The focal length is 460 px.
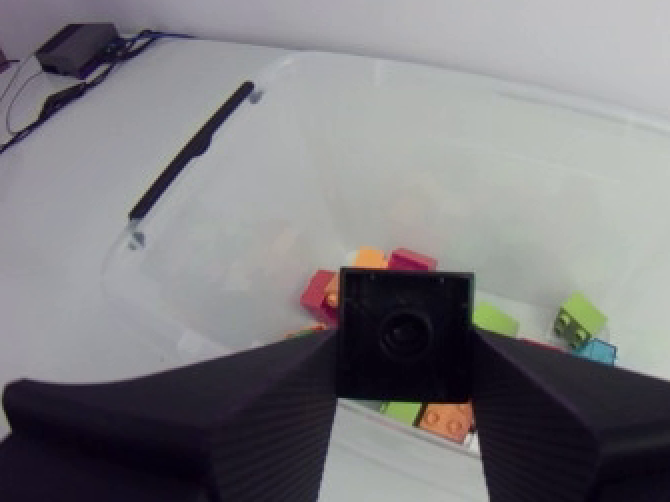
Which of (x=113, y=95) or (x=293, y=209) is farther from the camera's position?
(x=113, y=95)

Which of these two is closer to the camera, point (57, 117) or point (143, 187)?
point (143, 187)

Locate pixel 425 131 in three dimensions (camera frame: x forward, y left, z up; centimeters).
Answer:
(25.4, -5.1, 7.0)

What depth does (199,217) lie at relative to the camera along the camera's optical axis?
23.9 centimetres

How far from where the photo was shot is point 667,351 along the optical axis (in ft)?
0.62

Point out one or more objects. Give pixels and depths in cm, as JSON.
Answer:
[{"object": "black brick", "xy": [403, 341], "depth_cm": 10.4}]

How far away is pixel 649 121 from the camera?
0.18 meters

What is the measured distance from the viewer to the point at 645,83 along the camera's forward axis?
0.37 m

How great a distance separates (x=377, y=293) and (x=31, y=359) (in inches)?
18.52

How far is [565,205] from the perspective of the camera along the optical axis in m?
0.24

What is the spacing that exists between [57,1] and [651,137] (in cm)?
126.4

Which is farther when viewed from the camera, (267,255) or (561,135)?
(267,255)

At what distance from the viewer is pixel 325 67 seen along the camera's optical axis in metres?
0.26

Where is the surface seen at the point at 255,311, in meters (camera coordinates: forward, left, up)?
(0.302, 0.054, -0.040)

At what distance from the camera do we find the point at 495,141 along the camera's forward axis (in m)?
0.23

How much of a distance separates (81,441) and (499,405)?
0.07 m

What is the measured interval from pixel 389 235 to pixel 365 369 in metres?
0.24

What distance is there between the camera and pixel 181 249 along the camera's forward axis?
0.23 metres
